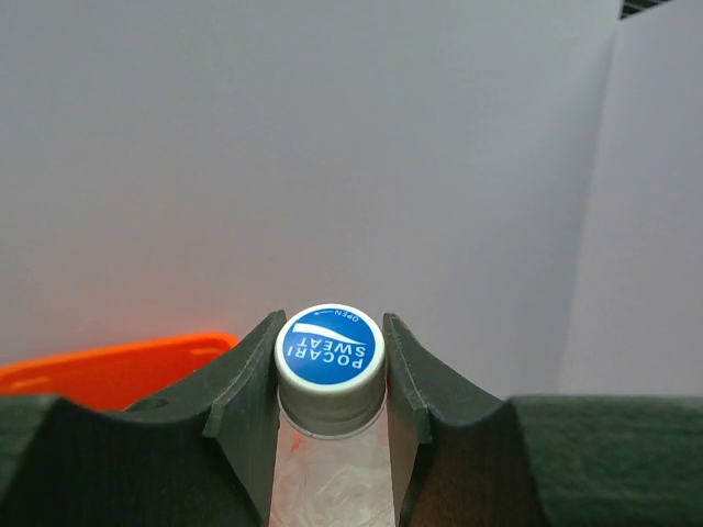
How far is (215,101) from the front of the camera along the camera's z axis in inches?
22.72

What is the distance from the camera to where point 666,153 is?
722 mm

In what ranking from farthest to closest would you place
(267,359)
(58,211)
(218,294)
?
(218,294) → (58,211) → (267,359)

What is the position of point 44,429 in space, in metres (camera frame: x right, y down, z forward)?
(-0.026, 0.014, 0.036)

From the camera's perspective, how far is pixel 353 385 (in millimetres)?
108

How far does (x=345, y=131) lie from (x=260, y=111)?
0.419 feet

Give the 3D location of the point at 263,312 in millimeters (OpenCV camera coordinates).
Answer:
(-144, 68, 673)

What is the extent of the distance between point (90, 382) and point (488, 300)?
66.5 centimetres

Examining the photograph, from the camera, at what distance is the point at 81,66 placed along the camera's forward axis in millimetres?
514

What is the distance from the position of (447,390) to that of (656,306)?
0.833 metres

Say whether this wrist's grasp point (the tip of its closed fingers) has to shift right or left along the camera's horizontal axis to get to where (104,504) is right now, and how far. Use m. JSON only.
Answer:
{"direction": "left", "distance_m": 0.020}

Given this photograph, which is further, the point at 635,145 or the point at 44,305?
the point at 635,145

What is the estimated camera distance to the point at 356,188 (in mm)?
678

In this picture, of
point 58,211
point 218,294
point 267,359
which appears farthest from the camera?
point 218,294

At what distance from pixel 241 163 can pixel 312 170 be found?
0.343 ft

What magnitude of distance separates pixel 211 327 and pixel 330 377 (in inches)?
22.99

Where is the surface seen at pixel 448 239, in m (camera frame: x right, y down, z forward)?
(0.165, -0.051, 0.760)

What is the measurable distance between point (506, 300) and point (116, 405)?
68.6 centimetres

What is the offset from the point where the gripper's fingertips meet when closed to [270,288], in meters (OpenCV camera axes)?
(-0.124, 0.011, 0.519)

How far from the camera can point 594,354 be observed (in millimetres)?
856

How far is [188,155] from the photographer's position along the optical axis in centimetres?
58.2

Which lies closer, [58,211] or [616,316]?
[58,211]

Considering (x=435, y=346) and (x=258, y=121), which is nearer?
(x=258, y=121)

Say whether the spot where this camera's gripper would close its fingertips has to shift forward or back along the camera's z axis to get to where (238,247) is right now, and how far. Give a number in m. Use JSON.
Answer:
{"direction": "forward", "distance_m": 0.488}

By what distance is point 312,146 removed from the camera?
0.638 metres

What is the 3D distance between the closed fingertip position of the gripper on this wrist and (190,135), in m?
0.518

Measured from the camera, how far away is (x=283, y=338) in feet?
0.382
